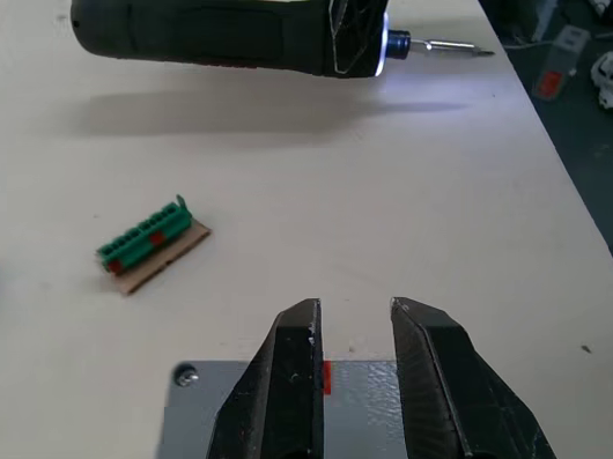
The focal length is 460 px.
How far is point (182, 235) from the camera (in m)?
0.225
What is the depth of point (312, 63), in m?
0.254
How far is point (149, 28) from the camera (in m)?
0.239
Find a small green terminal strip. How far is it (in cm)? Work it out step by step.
Position in the image: (169, 222)
Opposite edges: (103, 266), (187, 209)
Apparent size = √((187 - 103)² + (266 - 209)²) = 102 px
Actual size ≈ 4.6 cm
Depth = focal length · actual size / apparent size = 460 · 4.6 / 102 = 20.7 cm
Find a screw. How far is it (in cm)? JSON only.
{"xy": [185, 375], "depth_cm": 13.5}
